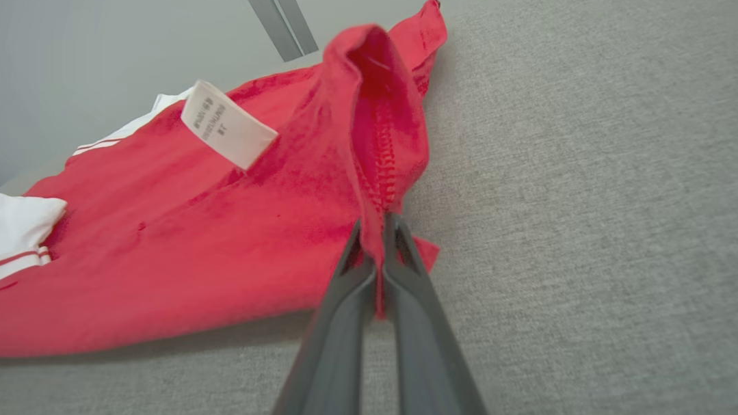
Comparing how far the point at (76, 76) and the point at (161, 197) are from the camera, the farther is the point at (76, 76).
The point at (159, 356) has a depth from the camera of 16.3 centimetres.
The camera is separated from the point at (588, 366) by 10.7 centimetres.
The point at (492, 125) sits 18.0 centimetres from the camera.
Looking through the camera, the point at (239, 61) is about 65.7 centimetres away.
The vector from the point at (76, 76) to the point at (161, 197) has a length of 69.7 centimetres.
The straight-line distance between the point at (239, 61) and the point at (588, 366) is 72.2 centimetres.
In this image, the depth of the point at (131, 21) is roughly 59.5 centimetres.
